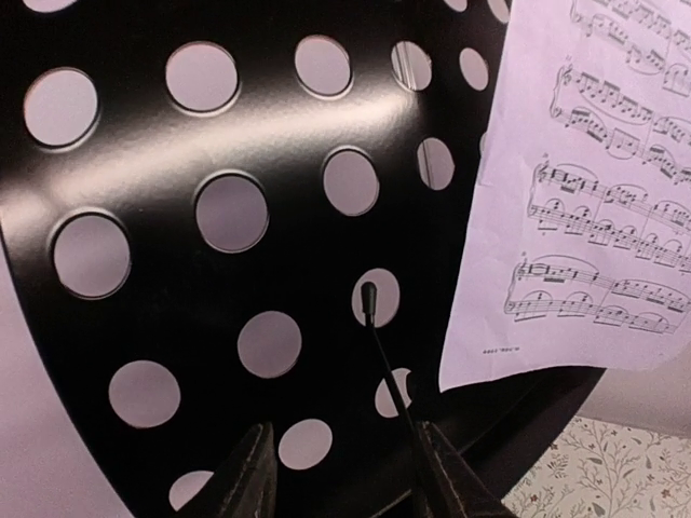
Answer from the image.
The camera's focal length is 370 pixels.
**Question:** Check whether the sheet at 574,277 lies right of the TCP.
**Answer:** yep

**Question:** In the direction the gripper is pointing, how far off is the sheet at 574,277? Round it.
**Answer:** 9 centimetres

